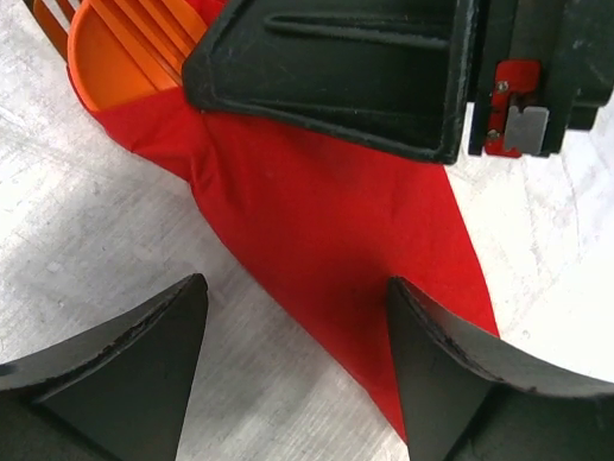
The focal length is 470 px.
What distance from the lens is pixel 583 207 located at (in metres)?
0.235

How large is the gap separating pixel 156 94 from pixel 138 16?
0.82 inches

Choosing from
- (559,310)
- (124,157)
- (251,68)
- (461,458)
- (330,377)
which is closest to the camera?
(461,458)

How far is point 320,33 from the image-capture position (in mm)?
108

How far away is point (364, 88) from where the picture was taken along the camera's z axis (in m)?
0.110

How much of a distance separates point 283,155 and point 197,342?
2.46 inches

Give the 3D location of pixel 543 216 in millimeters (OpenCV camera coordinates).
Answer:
(114, -7, 223)

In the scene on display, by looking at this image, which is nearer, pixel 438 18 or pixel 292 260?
pixel 438 18

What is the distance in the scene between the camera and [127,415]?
89 millimetres

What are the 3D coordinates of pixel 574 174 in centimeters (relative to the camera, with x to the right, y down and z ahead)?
(13.5, -2.8, 23.2)

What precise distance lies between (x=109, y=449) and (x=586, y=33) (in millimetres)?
105

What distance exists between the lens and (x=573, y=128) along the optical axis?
0.288ft

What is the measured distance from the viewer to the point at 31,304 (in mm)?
134

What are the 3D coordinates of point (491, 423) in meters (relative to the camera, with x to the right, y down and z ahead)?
(0.025, 0.026, 0.063)

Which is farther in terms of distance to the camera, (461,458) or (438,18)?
(438,18)

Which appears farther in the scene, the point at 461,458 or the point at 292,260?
the point at 292,260

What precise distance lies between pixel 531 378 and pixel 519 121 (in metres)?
0.045

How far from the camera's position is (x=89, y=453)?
7.4cm

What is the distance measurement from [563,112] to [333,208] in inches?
3.22

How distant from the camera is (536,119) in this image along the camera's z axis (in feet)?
0.269

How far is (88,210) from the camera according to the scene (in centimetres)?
14.0

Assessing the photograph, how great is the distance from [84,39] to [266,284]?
89 millimetres

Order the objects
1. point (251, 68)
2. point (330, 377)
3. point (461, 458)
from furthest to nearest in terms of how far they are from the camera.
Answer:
point (330, 377), point (251, 68), point (461, 458)
